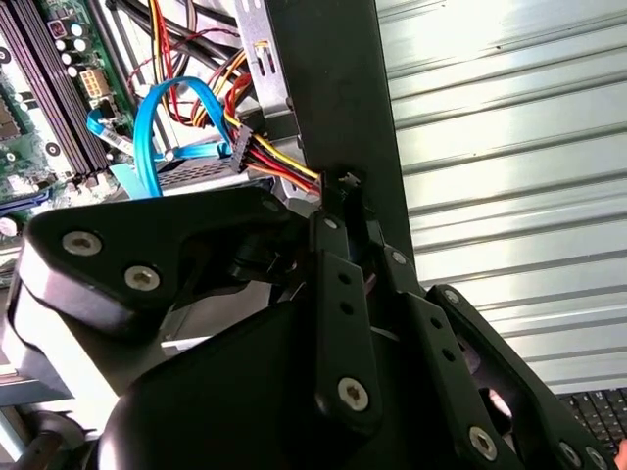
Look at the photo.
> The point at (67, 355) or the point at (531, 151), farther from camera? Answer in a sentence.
Of the pair the point at (67, 355) and the point at (531, 151), the one farther out is the point at (531, 151).
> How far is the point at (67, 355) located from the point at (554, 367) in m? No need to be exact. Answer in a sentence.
In the real scene, the point at (67, 355) and the point at (554, 367) are separated by 0.48 meters, point to point.
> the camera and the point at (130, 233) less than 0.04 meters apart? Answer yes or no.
No
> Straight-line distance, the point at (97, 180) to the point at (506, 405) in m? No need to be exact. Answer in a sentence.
The vector from the point at (97, 180) to the point at (506, 405) has a length of 0.33 meters.
